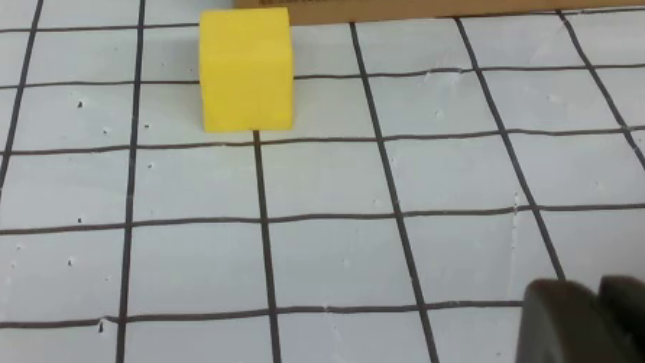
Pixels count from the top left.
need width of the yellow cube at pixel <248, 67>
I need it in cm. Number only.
3.7
